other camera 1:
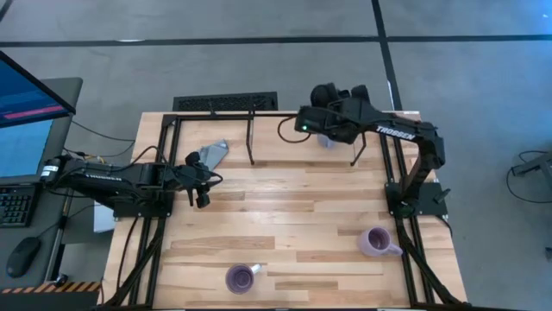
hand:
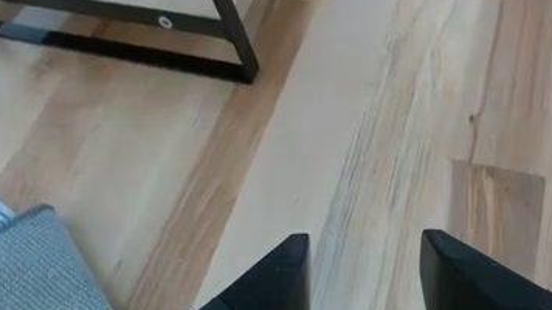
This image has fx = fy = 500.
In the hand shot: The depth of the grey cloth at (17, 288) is 0.20 metres.
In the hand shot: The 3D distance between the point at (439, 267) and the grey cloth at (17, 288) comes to 0.18 metres.
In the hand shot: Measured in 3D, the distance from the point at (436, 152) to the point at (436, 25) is 0.08 metres.
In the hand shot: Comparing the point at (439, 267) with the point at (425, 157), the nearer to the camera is the point at (439, 267).
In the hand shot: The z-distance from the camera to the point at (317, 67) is 0.26 metres.
